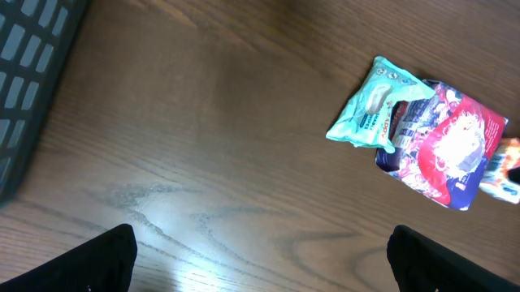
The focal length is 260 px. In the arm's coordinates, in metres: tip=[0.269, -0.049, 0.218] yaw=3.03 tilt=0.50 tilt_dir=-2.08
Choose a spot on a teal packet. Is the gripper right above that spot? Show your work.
Teal packet: pixel (392, 86)
Spot straight below the gripper: (221, 174)
Error right in the image ~ 0.200 m
Error up in the image ~ 0.108 m
Image right, in the arm's axes = (cos(yaw), sin(yaw)) = (cos(3.03), sin(3.03)) = (-0.994, 0.111)
Image up, in the arm's axes = (-sin(yaw), cos(yaw)) = (-0.111, -0.994)
Move = error right * image right + error up * image up = 0.200 * (-0.994, 0.111) + 0.108 * (-0.111, -0.994) = (-0.211, -0.085) m
New position = tip + move = (0.269, -0.049) + (-0.211, -0.085) = (0.058, -0.134) m
Length of the move = sqrt((-0.211)**2 + (-0.085)**2) = 0.227 m
Lined up (within 0.02 m)? 0.227 >= 0.02, so no
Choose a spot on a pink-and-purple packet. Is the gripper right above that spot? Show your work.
Pink-and-purple packet: pixel (447, 130)
Spot straight below the gripper: (221, 174)
Error right in the image ~ 0.258 m
Error up in the image ~ 0.055 m
Image right, in the arm's axes = (cos(yaw), sin(yaw)) = (cos(3.03), sin(3.03)) = (-0.994, 0.111)
Image up, in the arm's axes = (-sin(yaw), cos(yaw)) = (-0.111, -0.994)
Move = error right * image right + error up * image up = 0.258 * (-0.994, 0.111) + 0.055 * (-0.111, -0.994) = (-0.263, -0.026) m
New position = tip + move = (0.269, -0.049) + (-0.263, -0.026) = (0.006, -0.075) m
Length of the move = sqrt((-0.263)**2 + (-0.026)**2) = 0.264 m
Lined up (within 0.02 m)? 0.264 >= 0.02, so no
